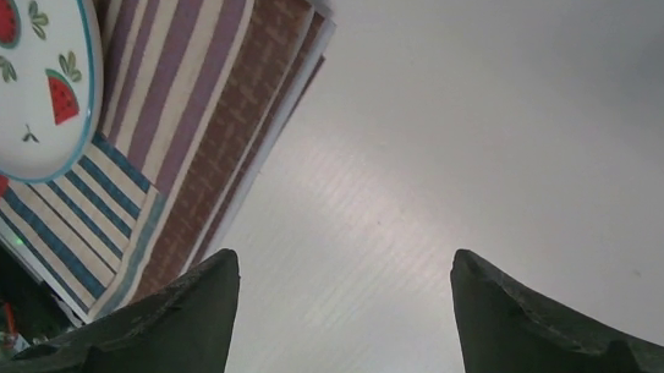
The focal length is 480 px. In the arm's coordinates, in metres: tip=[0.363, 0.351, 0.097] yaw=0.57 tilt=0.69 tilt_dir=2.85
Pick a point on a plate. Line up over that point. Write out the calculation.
Plate: pixel (29, 66)
Spot straight below the gripper: (430, 180)
Gap right in the picture ≈ -0.271 m
Gap up in the picture ≈ 0.037 m
Picture right, in the arm's axes = (cos(yaw), sin(yaw)) = (cos(0.57), sin(0.57)) = (0.842, 0.540)
Picture up, in the arm's axes = (-sin(yaw), cos(yaw)) = (-0.540, 0.842)
Move = gap right × picture right + gap up × picture up = -0.271 × (0.842, 0.540) + 0.037 × (-0.540, 0.842) = (-0.248, -0.115) m
New position = tip + move = (0.363, 0.351) + (-0.248, -0.115) = (0.115, 0.236) m
Length of the move = √((-0.248)² + (-0.115)²) = 0.273 m
Lined up to begin with (within 0.02 m)? 0.273 ≥ 0.02, so no
